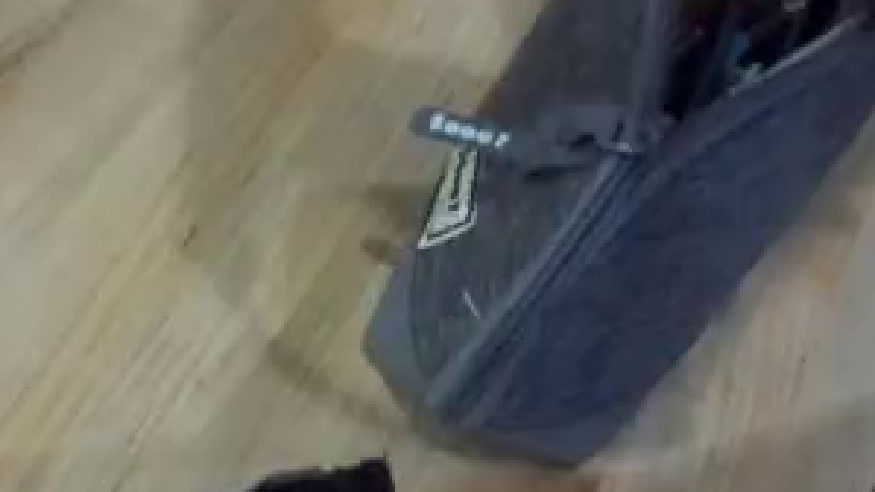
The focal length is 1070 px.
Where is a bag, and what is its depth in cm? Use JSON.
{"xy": [613, 209], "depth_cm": 25.9}
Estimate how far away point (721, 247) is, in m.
0.28
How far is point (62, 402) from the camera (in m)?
0.30
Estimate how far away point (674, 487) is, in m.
0.32
